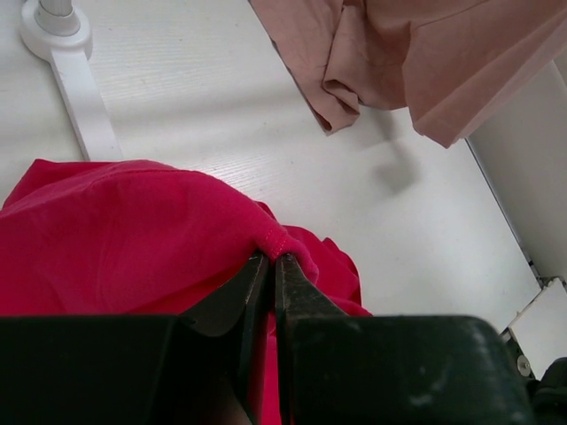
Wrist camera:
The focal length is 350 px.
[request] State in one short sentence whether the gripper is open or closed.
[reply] The gripper is closed, with its jaws pinched together.
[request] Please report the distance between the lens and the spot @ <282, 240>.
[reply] ~134mm
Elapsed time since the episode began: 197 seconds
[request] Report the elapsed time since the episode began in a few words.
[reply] 197 seconds
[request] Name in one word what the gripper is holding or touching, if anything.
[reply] Fabric
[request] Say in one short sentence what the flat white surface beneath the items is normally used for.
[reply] It is normally used for resting things on while working.
